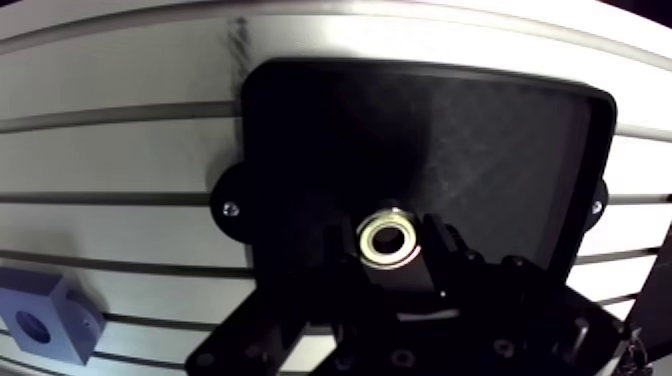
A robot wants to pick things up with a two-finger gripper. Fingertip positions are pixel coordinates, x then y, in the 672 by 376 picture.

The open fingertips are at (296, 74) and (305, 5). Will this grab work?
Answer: No

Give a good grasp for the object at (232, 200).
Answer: [[462, 99], [470, 43]]

